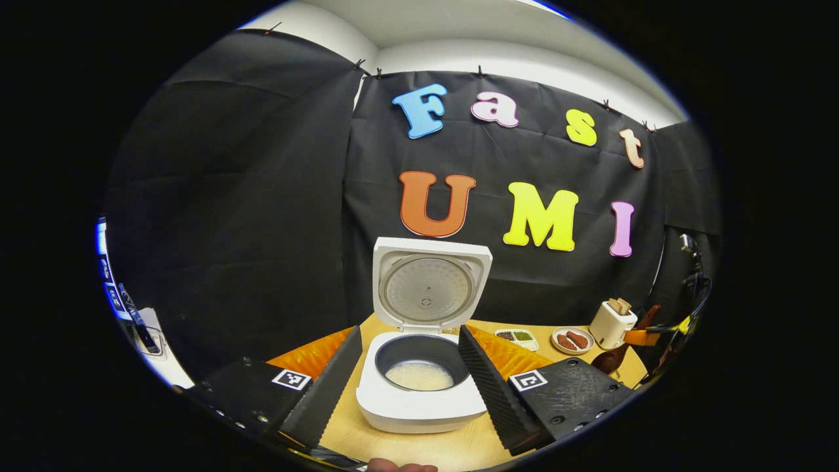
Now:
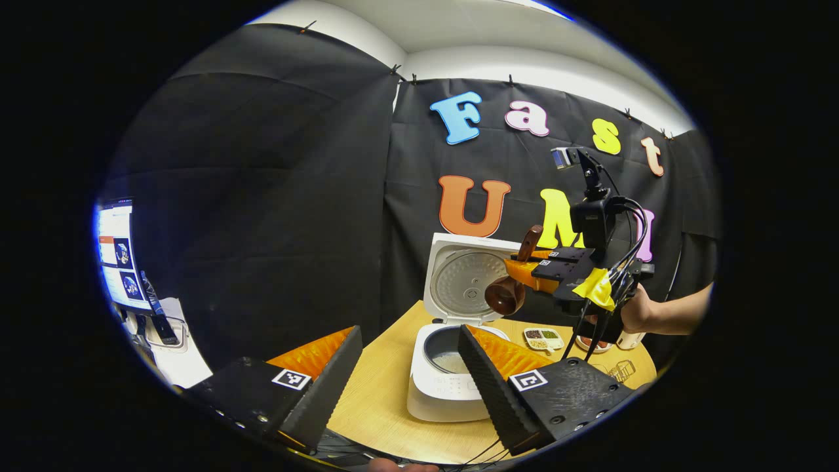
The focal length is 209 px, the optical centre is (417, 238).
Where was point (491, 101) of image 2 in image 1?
[457, 93]
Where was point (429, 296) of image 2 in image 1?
[379, 304]
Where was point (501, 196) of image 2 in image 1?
[465, 191]
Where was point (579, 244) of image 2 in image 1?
[552, 239]
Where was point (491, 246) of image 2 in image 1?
[441, 250]
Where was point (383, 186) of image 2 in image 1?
[342, 185]
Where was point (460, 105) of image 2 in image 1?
[424, 97]
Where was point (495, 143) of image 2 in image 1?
[460, 136]
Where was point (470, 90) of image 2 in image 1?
[435, 82]
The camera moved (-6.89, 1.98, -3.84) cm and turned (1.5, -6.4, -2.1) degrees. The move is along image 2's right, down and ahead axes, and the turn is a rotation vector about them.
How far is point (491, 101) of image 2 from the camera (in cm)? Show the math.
Same point in image 1: (457, 93)
Lens distortion: too large to triangulate
Depth ≈ 83.6 cm
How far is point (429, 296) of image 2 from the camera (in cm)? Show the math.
Same point in image 1: (379, 304)
Lens distortion: too large to triangulate
Depth ≈ 48.4 cm
